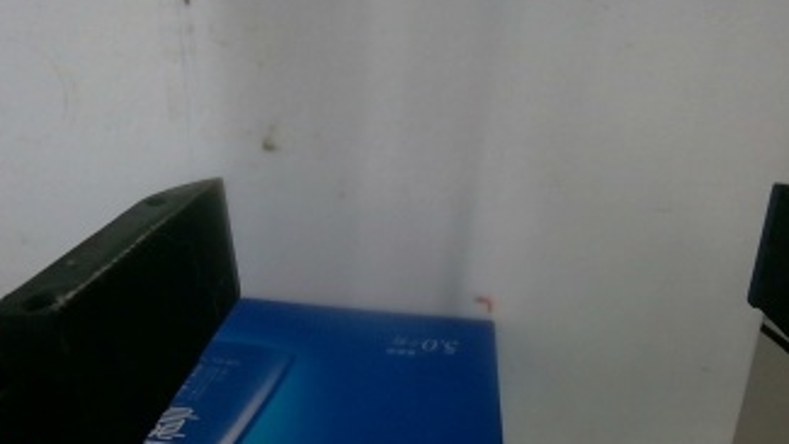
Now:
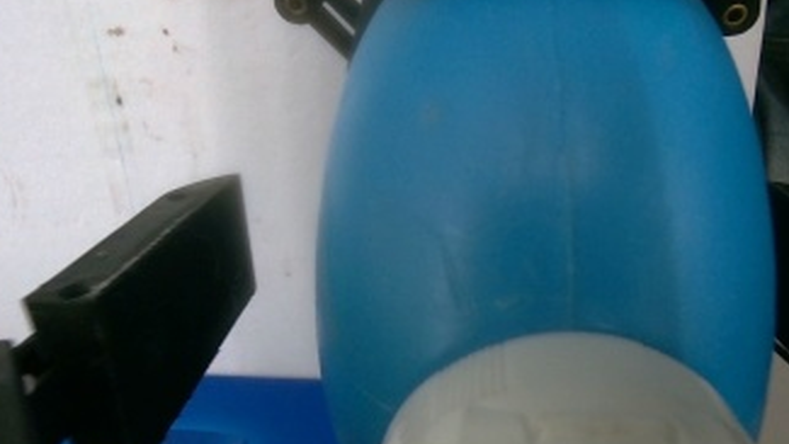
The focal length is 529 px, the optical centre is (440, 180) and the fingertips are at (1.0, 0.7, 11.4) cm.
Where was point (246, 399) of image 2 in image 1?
[290, 321]
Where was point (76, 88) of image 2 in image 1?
out of view
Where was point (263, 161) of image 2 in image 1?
[328, 74]
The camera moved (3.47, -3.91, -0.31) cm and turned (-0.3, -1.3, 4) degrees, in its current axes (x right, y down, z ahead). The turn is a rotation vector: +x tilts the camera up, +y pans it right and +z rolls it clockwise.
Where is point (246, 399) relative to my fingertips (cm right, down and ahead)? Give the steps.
Match in image 1: (290, 321)
Lens distortion: small
Corrected for the turn = (290, 321) rotated by (0.3, 1.3, -4) degrees = (313, 327)
Parallax in y = 327 - 399 = -72 px
Pixels from centre = 327 - 180 = 147 px
Depth = (focal length × move down - pixels from centre × move ahead) / parallax = (529 × (-3.91) - 147 × (-0.31)) / (-72) = (-2068.39 - (-45.57)) / (-72) = -2022.82 / (-72) = 28.1 cm
Right of the camera = (x - centre x) × depth / focal length = (246 - 440) × 28.1 / 529 = -10.3 cm
Down from the camera = (y - centre y) × depth / focal length = (399 - 180) × 28.1 / 529 = 11.6 cm
Offset = (right, down, depth) - fingertips = (-10.3, 11.6, 28.1) - (1.0, 0.7, 11.4) = (-11.3, 10.9, 16.7) cm
Between the fingers? no
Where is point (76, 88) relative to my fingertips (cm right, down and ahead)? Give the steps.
Match in image 1: out of view, so can't triangulate
Estimated depth ≈ 24.8 cm
Right of the camera ≈ -17.2 cm
Down from the camera ≈ -4.4 cm
Offset = (right, down, depth) - fingertips = (-17.2, -4.4, 24.8) - (1.0, 0.7, 11.4) = (-18.2, -5.1, 13.4) cm
Between the fingers? no
